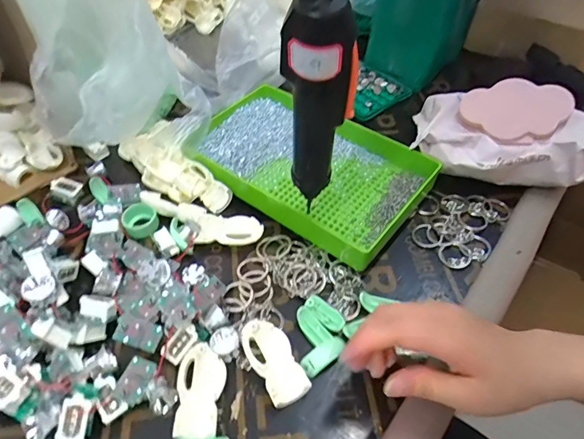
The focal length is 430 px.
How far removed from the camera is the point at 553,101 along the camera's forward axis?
441 millimetres

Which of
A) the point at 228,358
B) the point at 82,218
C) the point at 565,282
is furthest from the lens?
the point at 565,282

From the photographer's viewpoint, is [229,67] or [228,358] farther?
[229,67]

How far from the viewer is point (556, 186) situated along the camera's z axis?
0.431 m

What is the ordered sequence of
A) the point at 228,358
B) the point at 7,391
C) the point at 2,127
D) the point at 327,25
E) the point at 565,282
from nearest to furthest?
the point at 327,25, the point at 7,391, the point at 228,358, the point at 2,127, the point at 565,282

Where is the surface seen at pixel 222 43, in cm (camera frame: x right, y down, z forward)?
(-8.6, -21.9, 53.0)

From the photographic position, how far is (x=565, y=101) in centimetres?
43.7

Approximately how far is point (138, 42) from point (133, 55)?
13 mm

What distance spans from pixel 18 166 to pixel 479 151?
1.603ft

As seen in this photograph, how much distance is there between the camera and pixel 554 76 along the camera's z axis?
0.549 meters

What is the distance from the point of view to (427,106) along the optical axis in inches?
19.72

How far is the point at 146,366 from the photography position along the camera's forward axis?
32.7 centimetres

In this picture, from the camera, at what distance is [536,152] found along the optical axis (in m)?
0.422

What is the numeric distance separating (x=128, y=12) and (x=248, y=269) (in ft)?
0.874

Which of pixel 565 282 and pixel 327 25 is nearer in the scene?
pixel 327 25

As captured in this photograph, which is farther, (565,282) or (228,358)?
(565,282)

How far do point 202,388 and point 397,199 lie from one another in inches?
9.99

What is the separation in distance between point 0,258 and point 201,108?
0.761 ft

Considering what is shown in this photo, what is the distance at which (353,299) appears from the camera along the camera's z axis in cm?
37.7

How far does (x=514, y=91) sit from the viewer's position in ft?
1.471

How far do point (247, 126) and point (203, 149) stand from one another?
0.208 ft

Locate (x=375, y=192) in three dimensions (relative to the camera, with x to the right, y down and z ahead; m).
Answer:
(0.088, -0.028, 0.447)

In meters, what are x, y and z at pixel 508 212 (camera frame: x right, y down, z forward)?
(0.223, -0.007, 0.439)
